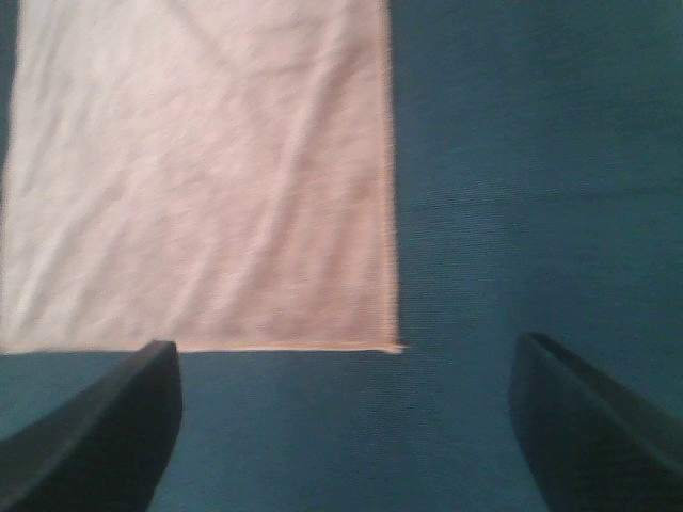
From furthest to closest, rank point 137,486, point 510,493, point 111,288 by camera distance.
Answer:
point 111,288
point 510,493
point 137,486

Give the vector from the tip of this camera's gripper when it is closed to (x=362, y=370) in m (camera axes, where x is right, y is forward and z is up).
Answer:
(0.012, 0.192, -0.047)

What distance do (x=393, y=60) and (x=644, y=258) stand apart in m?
0.183

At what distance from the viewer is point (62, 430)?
0.265ft

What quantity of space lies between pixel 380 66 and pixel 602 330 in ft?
0.656

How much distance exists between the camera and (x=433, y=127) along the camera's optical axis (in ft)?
1.052

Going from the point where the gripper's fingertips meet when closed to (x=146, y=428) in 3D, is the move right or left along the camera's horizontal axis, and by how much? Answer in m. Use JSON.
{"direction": "left", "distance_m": 0.037}

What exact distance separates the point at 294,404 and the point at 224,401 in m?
0.048

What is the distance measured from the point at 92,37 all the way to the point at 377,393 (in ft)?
1.153

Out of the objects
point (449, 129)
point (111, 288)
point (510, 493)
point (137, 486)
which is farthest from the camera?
point (111, 288)

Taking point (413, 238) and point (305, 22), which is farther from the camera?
point (305, 22)

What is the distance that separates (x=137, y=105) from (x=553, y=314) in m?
0.321

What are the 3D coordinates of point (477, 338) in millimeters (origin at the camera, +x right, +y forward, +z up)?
(74, 293, -55)

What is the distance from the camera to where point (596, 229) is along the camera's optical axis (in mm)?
281

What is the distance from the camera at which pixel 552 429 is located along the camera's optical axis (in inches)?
3.99

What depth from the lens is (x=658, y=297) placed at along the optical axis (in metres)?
0.267

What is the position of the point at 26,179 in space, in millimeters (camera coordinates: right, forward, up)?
(-251, 429, 46)

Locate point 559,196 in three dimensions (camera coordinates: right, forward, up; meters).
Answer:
(0.118, 0.290, 0.022)

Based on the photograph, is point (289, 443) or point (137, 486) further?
point (289, 443)

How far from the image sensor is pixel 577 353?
275 mm

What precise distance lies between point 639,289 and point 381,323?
0.443 feet

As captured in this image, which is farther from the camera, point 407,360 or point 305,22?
point 305,22

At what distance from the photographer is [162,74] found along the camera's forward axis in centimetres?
39.8

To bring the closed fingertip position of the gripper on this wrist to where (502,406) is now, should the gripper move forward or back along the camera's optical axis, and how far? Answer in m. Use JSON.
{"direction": "forward", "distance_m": 0.163}

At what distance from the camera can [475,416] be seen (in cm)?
28.8

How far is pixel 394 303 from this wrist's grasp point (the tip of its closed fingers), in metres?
0.194

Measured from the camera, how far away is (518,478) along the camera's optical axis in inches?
10.87
